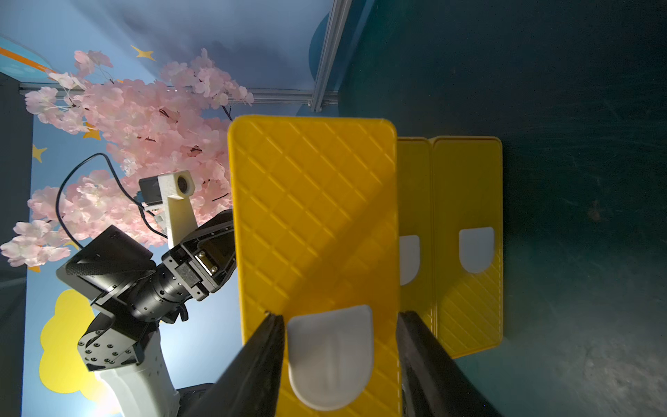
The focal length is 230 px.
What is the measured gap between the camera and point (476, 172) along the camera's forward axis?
203 millimetres

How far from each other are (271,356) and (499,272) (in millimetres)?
223

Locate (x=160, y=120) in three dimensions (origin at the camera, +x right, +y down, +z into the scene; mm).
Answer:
(-327, -138, 442)

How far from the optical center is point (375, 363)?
0.105 m

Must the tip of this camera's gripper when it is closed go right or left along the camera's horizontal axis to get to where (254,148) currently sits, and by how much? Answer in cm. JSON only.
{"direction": "left", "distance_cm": 3.6}

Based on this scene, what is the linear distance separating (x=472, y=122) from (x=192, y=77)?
55.8 cm

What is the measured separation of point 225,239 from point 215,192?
225 millimetres

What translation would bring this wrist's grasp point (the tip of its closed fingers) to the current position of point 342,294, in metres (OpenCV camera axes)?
(-0.001, -0.012, 0.006)

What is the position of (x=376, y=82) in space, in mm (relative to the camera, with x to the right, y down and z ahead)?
(89, -224, 486)

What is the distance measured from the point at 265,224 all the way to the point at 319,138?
3.8 cm

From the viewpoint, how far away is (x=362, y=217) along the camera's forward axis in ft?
0.334

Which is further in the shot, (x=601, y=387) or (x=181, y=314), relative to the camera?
(x=181, y=314)

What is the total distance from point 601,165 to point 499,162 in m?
0.064

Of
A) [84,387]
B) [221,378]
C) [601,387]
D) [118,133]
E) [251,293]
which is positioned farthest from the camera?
[84,387]

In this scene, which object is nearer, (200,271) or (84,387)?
(200,271)

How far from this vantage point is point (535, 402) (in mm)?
200

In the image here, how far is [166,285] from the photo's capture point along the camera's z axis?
292mm

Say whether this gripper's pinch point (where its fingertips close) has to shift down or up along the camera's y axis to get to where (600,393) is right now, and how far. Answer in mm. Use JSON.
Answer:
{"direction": "down", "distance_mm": 72}

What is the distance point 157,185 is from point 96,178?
7.18 inches

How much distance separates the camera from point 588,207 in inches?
6.22

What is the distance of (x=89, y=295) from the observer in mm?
292

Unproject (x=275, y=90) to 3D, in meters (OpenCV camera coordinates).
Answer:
(-0.198, -0.346, 0.807)

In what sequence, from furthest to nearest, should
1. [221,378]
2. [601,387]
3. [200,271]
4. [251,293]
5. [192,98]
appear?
[192,98] → [200,271] → [601,387] → [251,293] → [221,378]

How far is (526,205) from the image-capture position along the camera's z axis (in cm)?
19.9

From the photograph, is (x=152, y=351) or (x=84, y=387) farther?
(x=84, y=387)

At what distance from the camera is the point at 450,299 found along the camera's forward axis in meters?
0.205

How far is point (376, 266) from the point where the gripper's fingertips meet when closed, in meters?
0.029
